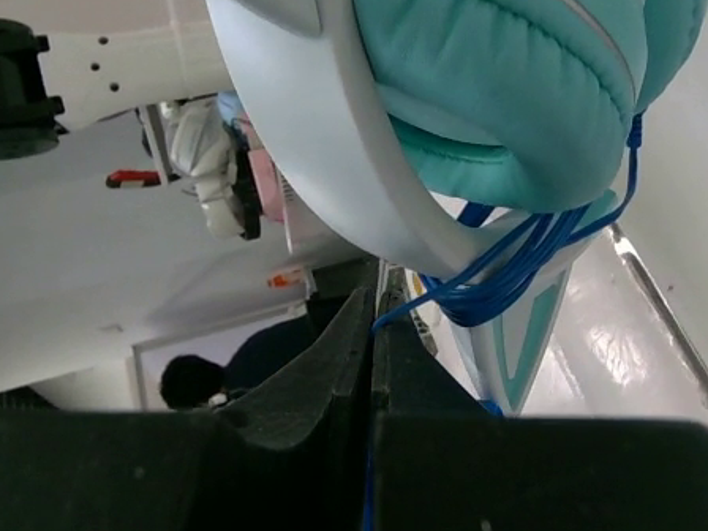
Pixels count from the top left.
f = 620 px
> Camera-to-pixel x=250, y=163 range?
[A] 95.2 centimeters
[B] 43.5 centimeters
A
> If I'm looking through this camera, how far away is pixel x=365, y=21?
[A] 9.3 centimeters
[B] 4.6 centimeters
A
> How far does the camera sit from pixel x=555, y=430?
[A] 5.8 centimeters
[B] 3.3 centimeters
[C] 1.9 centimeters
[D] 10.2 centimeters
B
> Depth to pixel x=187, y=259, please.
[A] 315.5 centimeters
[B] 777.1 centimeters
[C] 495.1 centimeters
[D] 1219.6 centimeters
A
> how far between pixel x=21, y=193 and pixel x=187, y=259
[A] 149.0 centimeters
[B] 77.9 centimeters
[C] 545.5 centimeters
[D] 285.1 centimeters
B
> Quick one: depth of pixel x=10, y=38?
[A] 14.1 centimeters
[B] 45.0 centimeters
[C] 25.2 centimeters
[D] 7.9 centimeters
B
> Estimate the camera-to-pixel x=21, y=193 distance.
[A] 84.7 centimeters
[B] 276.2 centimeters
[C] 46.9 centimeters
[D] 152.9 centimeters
B
